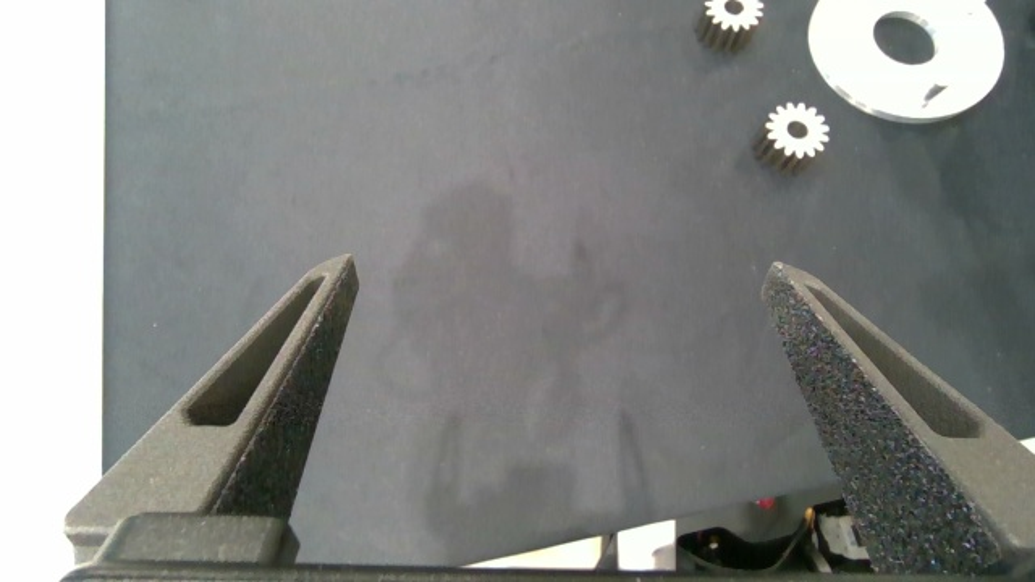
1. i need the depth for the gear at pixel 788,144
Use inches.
13.8 inches.
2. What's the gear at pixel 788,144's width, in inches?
1.7 inches.
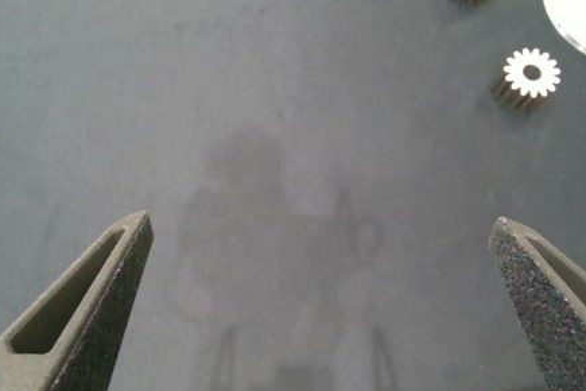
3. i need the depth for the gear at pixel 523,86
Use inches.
13.0 inches.
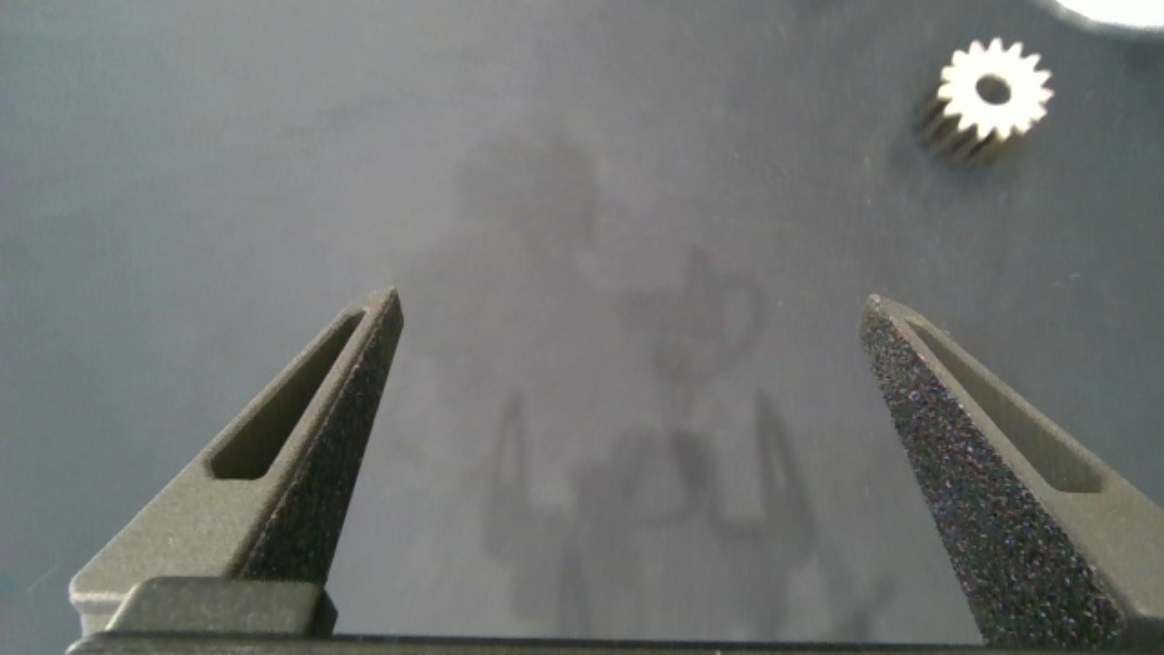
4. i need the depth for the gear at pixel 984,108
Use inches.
9.2 inches.
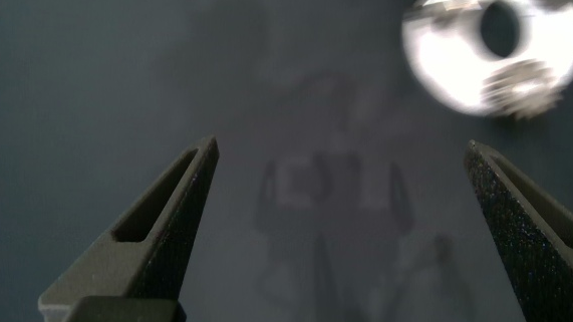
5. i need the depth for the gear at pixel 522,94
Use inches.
10.4 inches.
